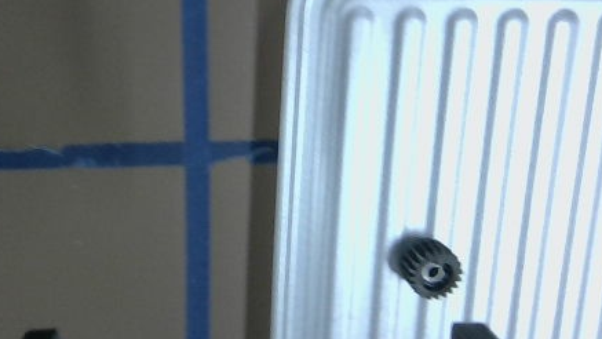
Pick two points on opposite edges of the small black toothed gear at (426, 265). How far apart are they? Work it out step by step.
Real size ≈ 2.0 cm
Edges: (409, 283), (445, 247)
Size in pixels = √((445 − 409)² + (283 − 247)²) = 51 px
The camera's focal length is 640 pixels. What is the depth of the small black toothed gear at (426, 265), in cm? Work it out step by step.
Depth = focal length × real size ÷ size in pixels = 640 × 2.0 ÷ 51 = 25.1 cm
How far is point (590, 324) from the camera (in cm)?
27.2
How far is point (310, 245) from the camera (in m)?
0.257
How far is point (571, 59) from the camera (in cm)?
24.9
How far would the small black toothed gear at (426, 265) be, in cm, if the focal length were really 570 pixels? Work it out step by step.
Depth = focal length × real size ÷ size in pixels = 570 × 2.0 ÷ 51 = 22.4 cm
